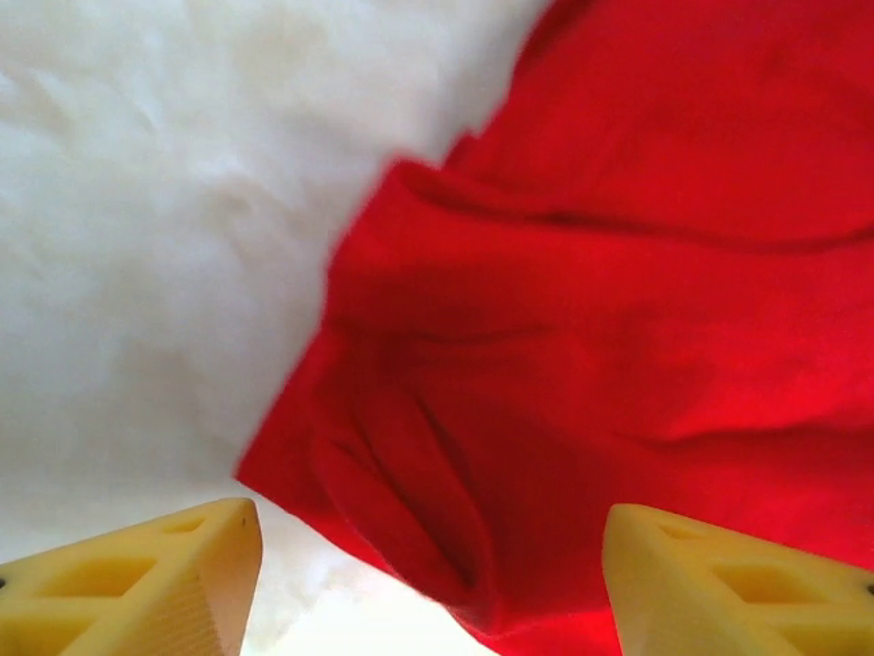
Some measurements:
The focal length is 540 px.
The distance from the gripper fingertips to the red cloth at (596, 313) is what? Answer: 0.093 m
